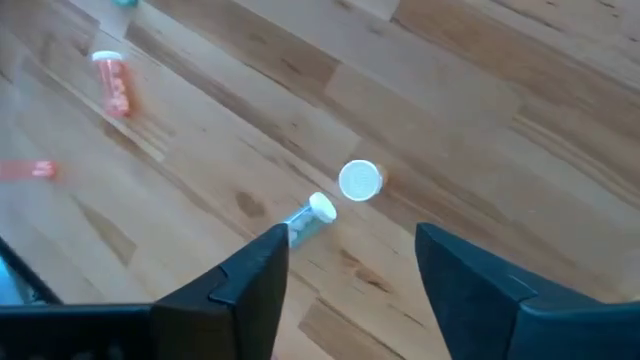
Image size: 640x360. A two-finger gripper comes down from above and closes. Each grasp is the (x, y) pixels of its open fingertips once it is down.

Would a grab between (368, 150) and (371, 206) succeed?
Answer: Yes

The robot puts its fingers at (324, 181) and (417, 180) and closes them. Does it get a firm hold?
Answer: Yes

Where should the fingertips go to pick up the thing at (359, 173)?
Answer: [[363, 146], [373, 210]]

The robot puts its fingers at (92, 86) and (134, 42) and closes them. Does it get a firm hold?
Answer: Yes

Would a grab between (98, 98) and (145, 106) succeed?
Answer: Yes

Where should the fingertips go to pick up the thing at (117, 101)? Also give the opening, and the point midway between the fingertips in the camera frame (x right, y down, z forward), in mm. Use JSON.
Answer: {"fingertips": [[97, 70], [134, 60]], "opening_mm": 54, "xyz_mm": [-228, -124, 344]}

